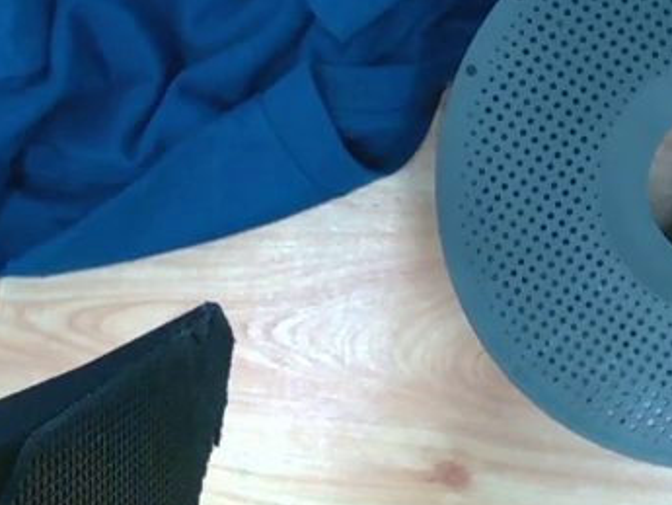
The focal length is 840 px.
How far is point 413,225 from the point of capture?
0.353m

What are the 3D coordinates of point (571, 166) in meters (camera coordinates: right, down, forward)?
(0.079, -0.029, 0.274)

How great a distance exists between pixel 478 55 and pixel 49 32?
0.545ft

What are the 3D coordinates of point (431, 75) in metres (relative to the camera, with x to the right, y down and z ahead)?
(0.038, -0.069, 0.324)

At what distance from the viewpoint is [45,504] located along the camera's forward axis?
96mm

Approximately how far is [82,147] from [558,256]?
19.3 cm

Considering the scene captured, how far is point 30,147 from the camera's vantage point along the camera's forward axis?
0.359m

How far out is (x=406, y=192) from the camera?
0.353 m

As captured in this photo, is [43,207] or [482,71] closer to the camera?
[482,71]

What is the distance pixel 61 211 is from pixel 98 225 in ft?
0.070

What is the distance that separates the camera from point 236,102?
33.9cm

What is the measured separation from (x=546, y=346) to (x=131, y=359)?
0.188 meters

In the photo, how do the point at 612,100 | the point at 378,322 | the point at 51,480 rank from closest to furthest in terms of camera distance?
the point at 51,480 < the point at 612,100 < the point at 378,322

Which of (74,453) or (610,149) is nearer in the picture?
(74,453)

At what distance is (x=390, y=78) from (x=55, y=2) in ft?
0.419

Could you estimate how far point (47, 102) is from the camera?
1.098 feet

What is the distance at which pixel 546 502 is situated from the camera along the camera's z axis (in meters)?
0.354

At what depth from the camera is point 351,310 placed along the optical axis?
360 mm

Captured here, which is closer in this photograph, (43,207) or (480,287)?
(480,287)

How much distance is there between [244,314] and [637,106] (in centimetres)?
18.5

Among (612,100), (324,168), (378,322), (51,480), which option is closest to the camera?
(51,480)

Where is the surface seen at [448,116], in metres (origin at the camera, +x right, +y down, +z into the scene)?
(0.038, -0.046, 0.278)

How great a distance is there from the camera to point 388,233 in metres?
0.355
